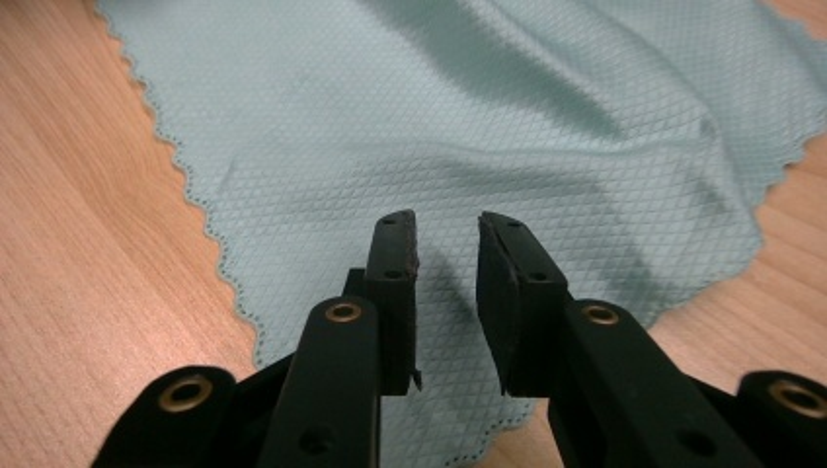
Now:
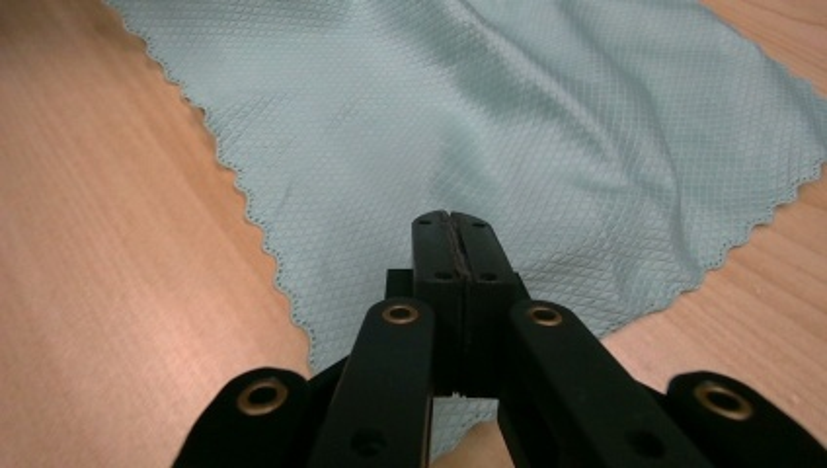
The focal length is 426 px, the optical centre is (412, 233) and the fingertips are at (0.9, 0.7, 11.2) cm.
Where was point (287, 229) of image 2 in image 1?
[233, 208]
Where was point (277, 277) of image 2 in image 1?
[221, 264]
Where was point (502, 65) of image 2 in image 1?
[477, 24]
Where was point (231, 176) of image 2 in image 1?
[169, 150]
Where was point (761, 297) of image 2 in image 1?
[761, 285]
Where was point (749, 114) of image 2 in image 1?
[741, 64]
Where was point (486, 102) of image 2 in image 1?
[466, 67]
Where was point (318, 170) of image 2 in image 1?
[269, 143]
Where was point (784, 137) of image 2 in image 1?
[782, 87]
